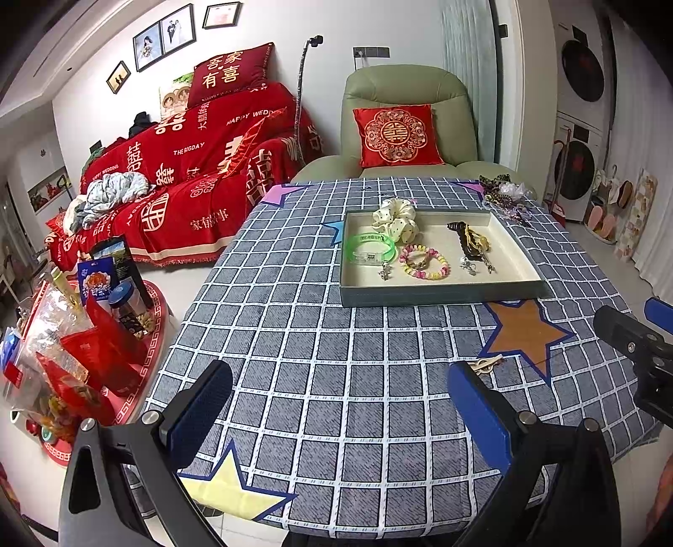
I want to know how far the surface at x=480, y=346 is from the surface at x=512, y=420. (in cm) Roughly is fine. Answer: 23 centimeters
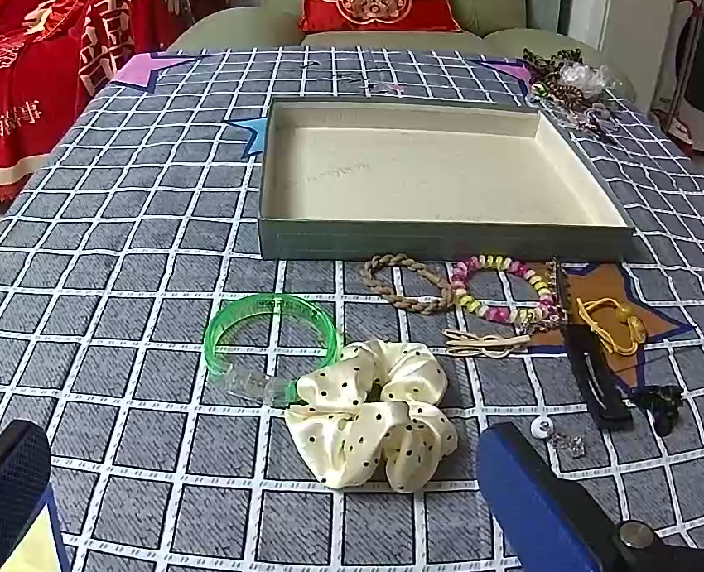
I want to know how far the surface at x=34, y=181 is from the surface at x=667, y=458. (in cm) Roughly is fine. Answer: 55 centimeters
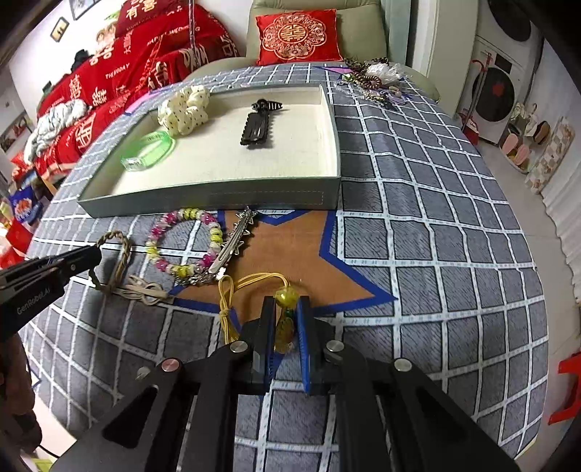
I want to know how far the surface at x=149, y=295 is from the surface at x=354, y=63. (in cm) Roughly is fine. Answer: 53 centimeters
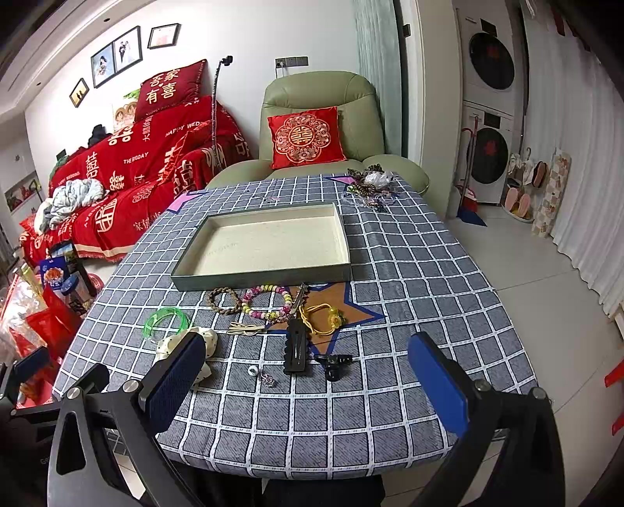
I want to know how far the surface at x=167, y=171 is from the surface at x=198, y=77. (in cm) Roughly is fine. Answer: 92 centimeters
